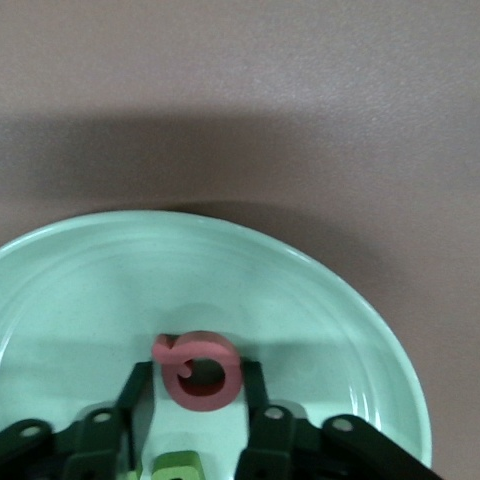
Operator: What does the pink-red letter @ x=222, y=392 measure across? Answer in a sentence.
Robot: I'd estimate 0.03 m.
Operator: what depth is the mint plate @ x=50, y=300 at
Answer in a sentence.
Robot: I'd estimate 0.15 m.
